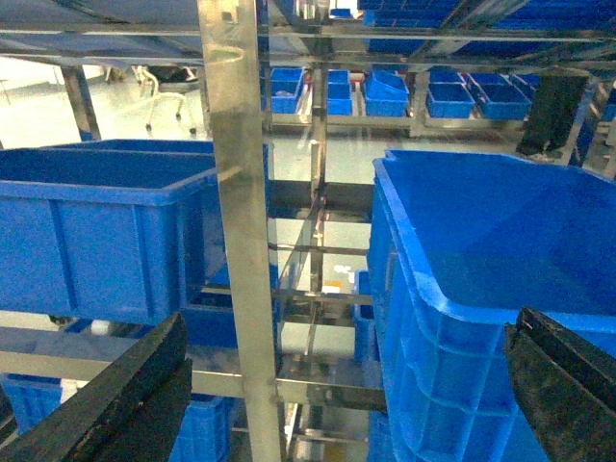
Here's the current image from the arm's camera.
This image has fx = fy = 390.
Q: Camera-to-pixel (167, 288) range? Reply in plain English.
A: Relative to the camera, pixel (167, 288) sits at a depth of 0.464 m.
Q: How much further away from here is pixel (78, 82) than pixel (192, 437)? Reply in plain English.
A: The range offset of pixel (78, 82) beyond pixel (192, 437) is 0.299 m.
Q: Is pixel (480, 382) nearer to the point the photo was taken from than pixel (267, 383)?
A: yes
